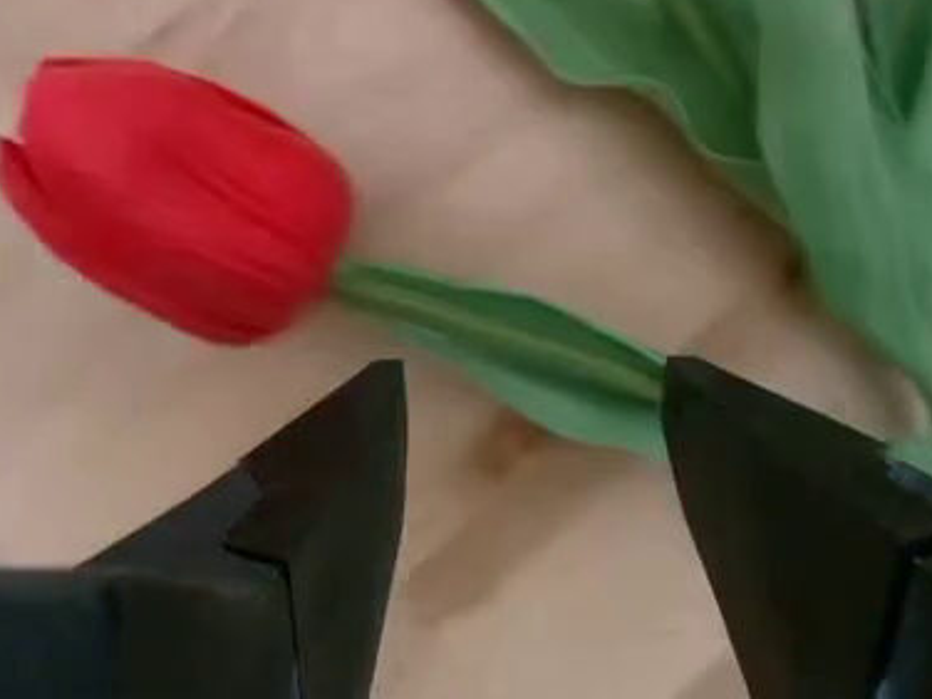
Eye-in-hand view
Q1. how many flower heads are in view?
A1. just one

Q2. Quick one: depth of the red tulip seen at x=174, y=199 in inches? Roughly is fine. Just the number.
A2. 4

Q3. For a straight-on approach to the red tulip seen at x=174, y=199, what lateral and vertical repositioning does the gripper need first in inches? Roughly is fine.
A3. 2 to the left and 1 up

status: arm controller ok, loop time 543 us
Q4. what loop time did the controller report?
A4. It reported a loop time of 543 us.

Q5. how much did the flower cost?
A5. can't tell from the photo

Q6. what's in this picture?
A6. A red tulip with a green stem and leaf lies on a beige surface, with more green leaves at the top right and two dark gripper fingers at the bottom.

